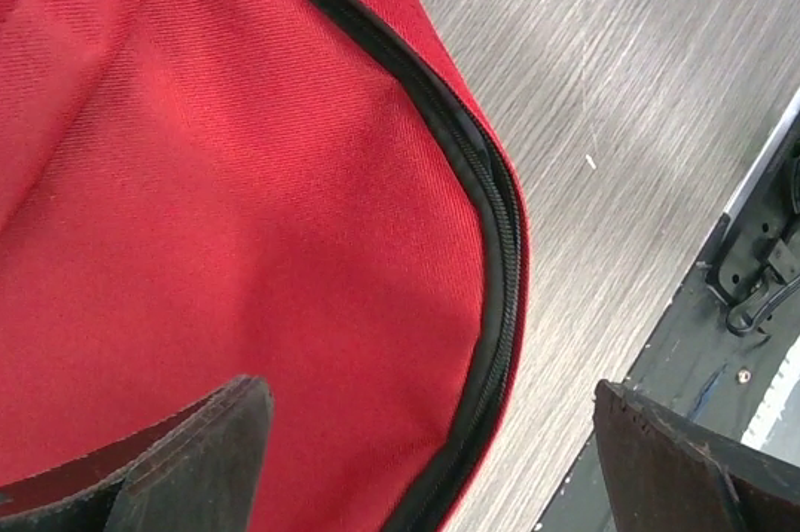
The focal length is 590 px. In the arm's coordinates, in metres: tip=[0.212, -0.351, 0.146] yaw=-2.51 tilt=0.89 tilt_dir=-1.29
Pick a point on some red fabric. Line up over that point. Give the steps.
Red fabric: pixel (213, 199)
Spot straight below the gripper: (363, 357)
Error right in the picture ≈ -0.048 m
Error up in the picture ≈ 0.056 m
Picture right, in the arm's axes = (cos(yaw), sin(yaw)) = (cos(-2.51), sin(-2.51)) = (-0.807, -0.590)
Picture up, in the arm's axes = (-sin(yaw), cos(yaw)) = (0.590, -0.807)
Move = error right × picture right + error up × picture up = -0.048 × (-0.807, -0.590) + 0.056 × (0.590, -0.807) = (0.072, -0.017) m
Goal = tip + move = (0.212, -0.351) + (0.072, -0.017) = (0.284, -0.368) m
Length of the move = √(0.072² + (-0.017)²) = 0.074 m
Lined up to begin with (within 0.02 m)? 0.074 ≥ 0.02, so no
